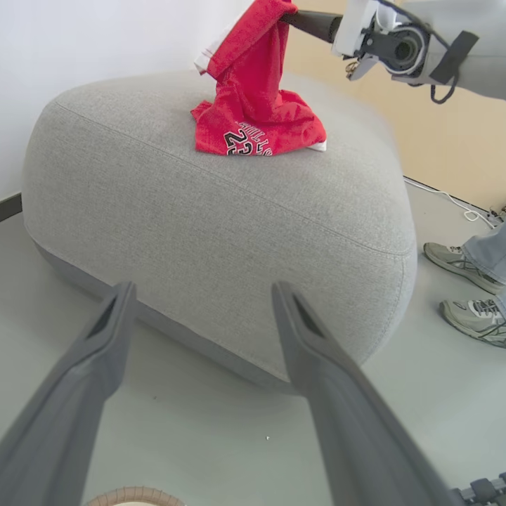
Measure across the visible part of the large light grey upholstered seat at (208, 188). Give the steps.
True span ≈ 51.9 cm
Edge pixels: (50, 102), (409, 299)
Apparent span = √((409 - 50)² + (299 - 102)²) = 409 px
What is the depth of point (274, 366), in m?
0.460
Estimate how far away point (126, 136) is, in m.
0.424
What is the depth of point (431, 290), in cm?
100.5
